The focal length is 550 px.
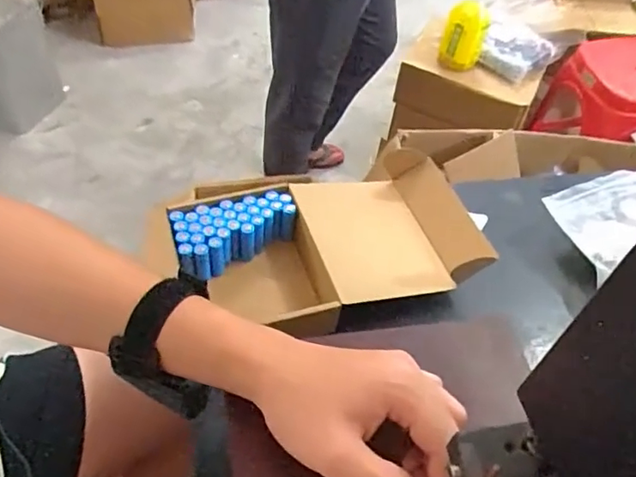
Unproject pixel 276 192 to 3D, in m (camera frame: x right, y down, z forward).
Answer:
(-0.045, -0.050, 0.592)

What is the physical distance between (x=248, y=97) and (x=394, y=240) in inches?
56.81

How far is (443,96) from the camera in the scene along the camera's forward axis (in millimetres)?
1493

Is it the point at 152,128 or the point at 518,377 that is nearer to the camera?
the point at 518,377

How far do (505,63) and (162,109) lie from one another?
1087 millimetres

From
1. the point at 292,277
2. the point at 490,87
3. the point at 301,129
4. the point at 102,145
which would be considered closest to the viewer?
the point at 292,277

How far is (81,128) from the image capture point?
172.1 cm

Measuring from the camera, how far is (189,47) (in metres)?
2.098

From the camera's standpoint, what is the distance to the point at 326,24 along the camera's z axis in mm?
1036

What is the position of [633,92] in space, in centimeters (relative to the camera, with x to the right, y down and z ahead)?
(82.1, -38.0, 141.9)

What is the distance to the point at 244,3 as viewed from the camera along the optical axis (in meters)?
2.159

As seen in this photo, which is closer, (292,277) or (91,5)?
(292,277)

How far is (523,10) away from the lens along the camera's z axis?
65.39 inches

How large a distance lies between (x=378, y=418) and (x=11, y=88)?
1778mm

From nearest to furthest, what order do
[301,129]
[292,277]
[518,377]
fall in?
1. [518,377]
2. [292,277]
3. [301,129]

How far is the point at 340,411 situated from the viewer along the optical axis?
292mm

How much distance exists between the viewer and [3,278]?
35.4 cm

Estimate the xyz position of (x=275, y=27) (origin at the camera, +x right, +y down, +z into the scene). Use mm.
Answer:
(-86, -423, 1090)

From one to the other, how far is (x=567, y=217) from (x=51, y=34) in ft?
6.094

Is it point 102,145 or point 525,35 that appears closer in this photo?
point 525,35

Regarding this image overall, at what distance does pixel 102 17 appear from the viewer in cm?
207.3

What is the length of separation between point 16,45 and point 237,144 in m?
0.696

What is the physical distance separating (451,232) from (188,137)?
139.5cm
